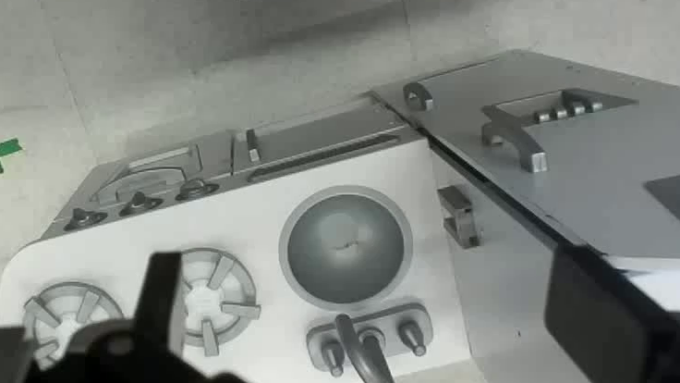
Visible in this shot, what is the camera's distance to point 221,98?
1.241m

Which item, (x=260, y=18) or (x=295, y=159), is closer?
(x=295, y=159)

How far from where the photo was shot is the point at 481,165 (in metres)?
0.671

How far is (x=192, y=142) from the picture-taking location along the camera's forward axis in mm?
1178

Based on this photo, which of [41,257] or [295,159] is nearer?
[41,257]

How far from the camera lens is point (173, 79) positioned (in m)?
1.216

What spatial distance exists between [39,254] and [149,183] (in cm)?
18.5

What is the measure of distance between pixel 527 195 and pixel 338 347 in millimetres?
379

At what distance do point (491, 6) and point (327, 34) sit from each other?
11.67 inches

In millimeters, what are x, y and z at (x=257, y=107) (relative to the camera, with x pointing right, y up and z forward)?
(-155, 156, 1257)

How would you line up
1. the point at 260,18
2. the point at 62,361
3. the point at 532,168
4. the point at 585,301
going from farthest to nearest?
the point at 260,18 → the point at 532,168 → the point at 585,301 → the point at 62,361

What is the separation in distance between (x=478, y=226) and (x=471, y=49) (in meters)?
0.646

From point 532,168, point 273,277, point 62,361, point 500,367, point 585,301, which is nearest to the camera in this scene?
point 62,361

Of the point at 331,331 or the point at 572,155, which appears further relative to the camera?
the point at 331,331

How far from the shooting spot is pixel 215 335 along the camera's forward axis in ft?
2.784

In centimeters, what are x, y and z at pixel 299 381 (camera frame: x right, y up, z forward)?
(-5.4, -25.2, 89.6)

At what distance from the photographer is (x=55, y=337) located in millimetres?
823

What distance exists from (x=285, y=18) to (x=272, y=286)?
0.563 metres

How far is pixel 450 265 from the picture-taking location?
2.881 feet

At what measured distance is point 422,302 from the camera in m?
0.888

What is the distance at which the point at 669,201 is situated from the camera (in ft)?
1.679

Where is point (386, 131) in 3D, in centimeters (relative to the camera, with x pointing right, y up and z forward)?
(6.0, 7.9, 91.9)

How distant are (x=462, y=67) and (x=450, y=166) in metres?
0.471
